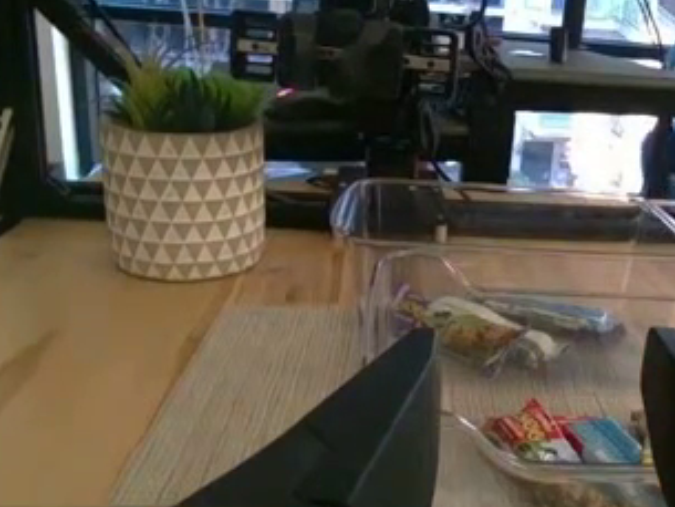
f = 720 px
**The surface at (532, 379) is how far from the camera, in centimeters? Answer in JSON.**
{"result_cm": 48.4}

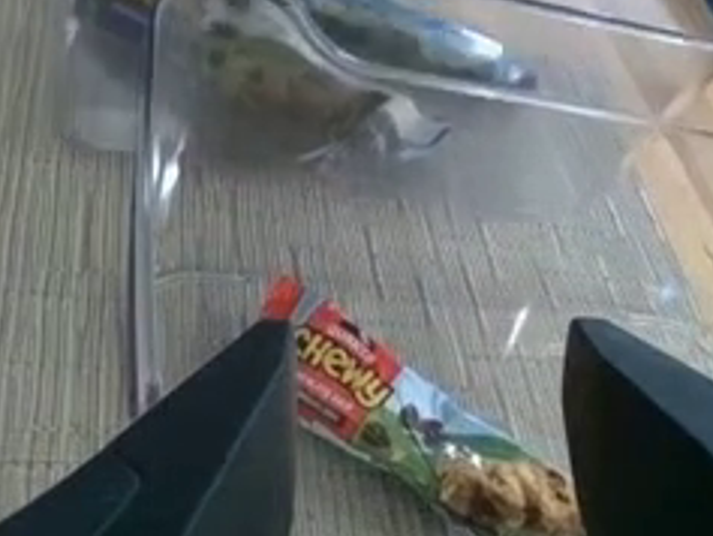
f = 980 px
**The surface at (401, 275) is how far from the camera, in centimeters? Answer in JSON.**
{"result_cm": 34.7}

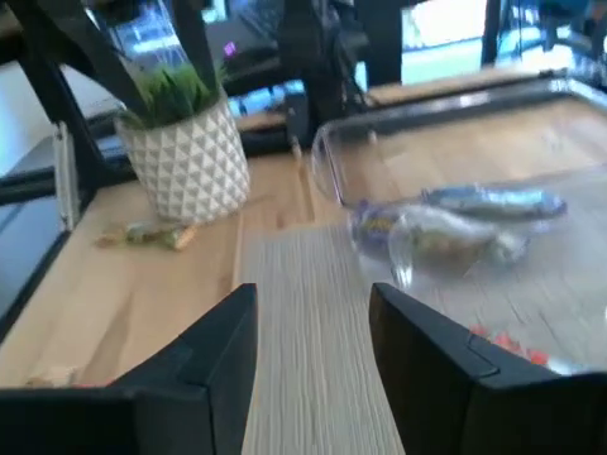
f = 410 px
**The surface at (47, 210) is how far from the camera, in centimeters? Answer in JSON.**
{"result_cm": 58.8}

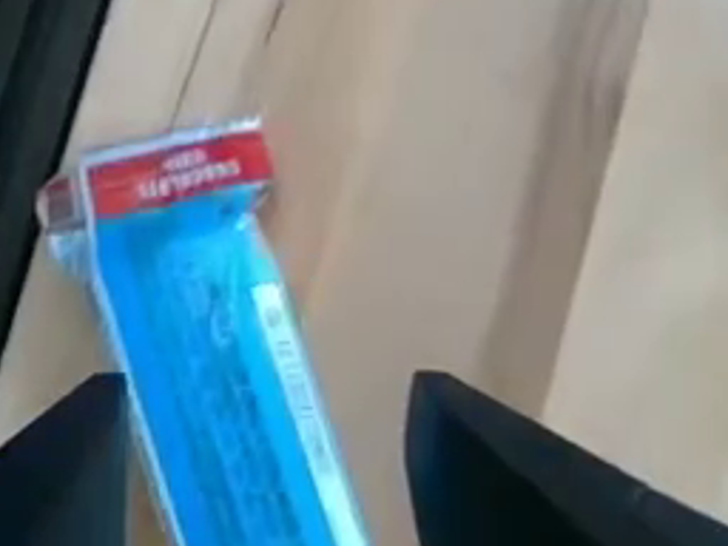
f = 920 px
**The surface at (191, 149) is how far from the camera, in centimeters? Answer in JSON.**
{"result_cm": 15.3}

